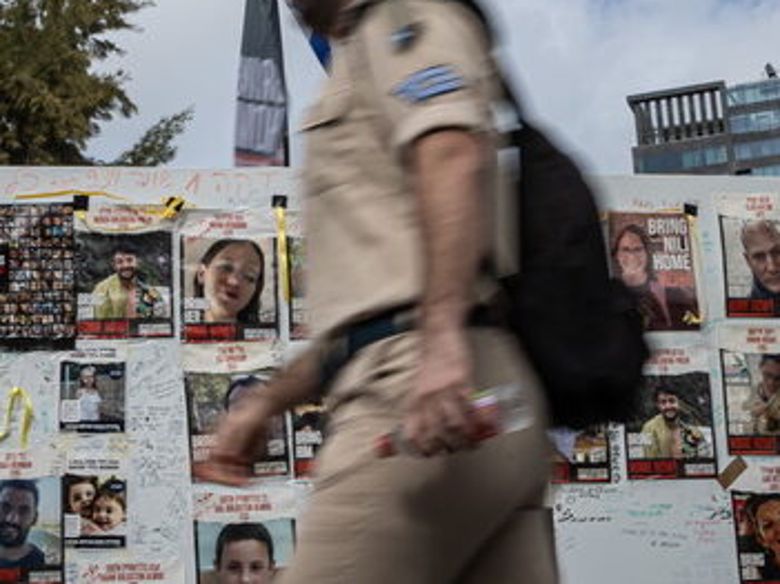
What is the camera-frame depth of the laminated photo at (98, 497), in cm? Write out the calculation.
Edge pixels: (95, 457), (95, 548)
Physical size parallel to the image plane: about 34.2 cm
Size in pixels = 548 - 457 = 91 px
Focal length: about 1510 px
Distance = focal length * physical size / size in pixels = 1510 * 34.2 / 91 = 567.5 cm
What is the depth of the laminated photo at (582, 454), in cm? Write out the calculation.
Edge pixels: (557, 455), (612, 456)
Physical size parallel to the image plane: about 22.4 cm
Size in pixels = sqrt((612 - 557)^2 + (456 - 455)^2) = 55 px
Distance = focal length * physical size / size in pixels = 1510 * 22.4 / 55 = 615.0 cm
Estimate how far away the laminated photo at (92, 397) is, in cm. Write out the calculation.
Edge pixels: (94, 351), (94, 433)
Physical size parallel to the image plane: about 31.5 cm
Size in pixels = 433 - 351 = 82 px
Distance = focal length * physical size / size in pixels = 1510 * 31.5 / 82 = 580.1 cm
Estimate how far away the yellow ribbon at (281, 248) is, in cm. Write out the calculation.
Edge pixels: (280, 206), (284, 301)
Physical size parallel to the image plane: about 38.0 cm
Size in pixels = sqrt((284 - 280)^2 + (301 - 206)^2) = 95 px
Distance = focal length * physical size / size in pixels = 1510 * 38.0 / 95 = 604.0 cm
